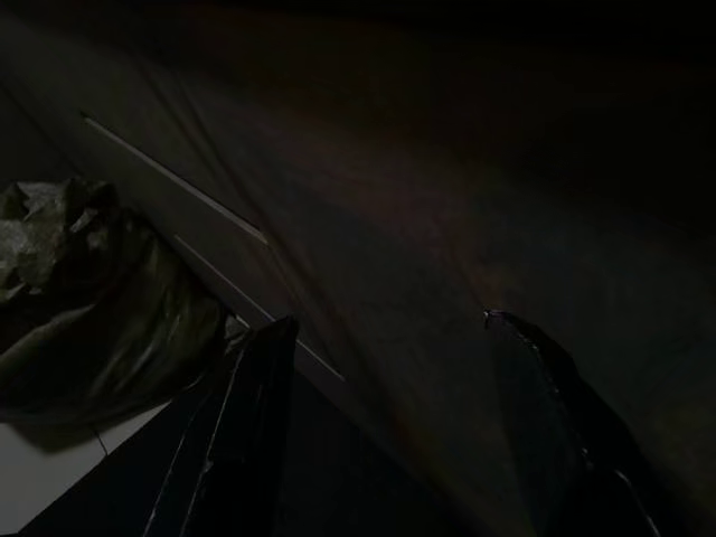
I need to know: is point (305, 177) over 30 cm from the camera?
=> No
